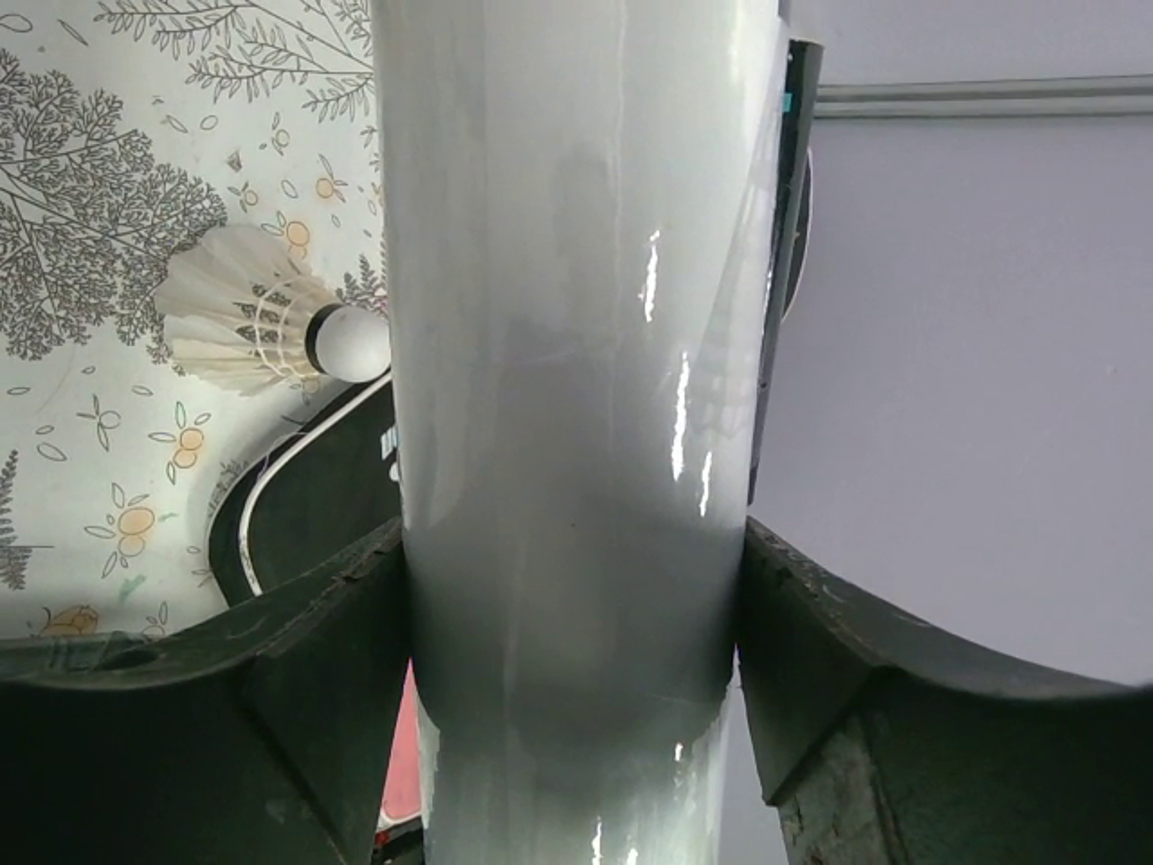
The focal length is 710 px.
### In a horizontally flipped copy of this photo, which side would the shuttlecock be on compared with the white tube, right or left?
1) left
2) right
2) right

### Sweeping the shuttlecock closer to the white tube: fingers go on which side of the shuttlecock, right or left, in the camera view?
1) right
2) left
2) left

